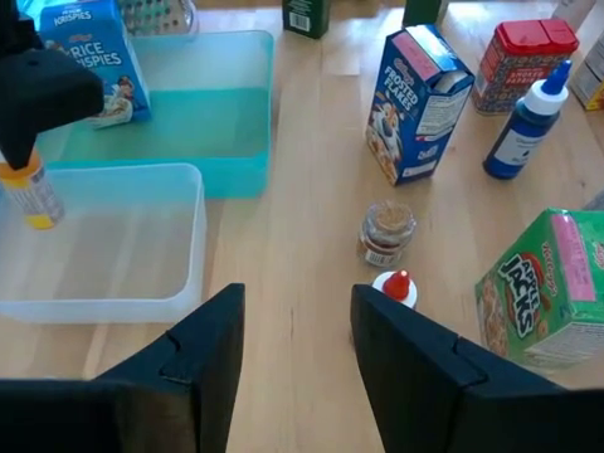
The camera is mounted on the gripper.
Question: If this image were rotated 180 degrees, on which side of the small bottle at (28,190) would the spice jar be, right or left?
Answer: Left.

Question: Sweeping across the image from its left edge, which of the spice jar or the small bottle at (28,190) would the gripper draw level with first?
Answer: The small bottle.

